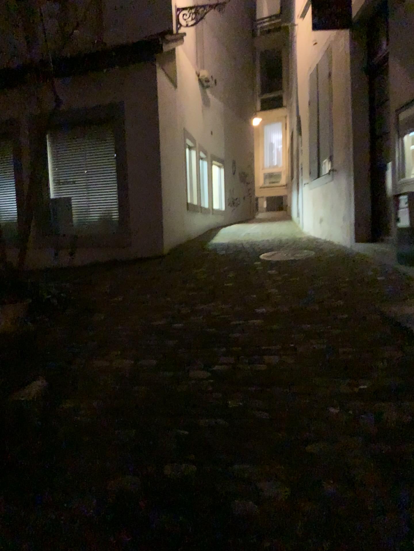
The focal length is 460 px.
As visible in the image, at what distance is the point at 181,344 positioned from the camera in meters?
2.86

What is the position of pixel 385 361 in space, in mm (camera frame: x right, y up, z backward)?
(940, -482, -2393)

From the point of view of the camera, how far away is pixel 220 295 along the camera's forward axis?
396 centimetres

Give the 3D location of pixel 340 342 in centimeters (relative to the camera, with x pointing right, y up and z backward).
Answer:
(81, -44, -274)

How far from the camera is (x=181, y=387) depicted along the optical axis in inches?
89.4

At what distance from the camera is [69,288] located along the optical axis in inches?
172

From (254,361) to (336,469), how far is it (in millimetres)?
928

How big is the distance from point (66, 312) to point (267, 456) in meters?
2.37

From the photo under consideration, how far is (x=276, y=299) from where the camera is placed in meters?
3.72

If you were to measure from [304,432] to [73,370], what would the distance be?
1.31 metres

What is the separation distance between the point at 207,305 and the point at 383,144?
256 cm

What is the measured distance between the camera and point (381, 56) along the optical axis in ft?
15.0

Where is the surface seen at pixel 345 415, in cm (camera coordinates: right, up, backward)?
(60, -63, -198)

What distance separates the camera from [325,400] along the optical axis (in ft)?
6.90

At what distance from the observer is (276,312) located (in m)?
3.38

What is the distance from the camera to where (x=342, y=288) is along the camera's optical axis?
151 inches
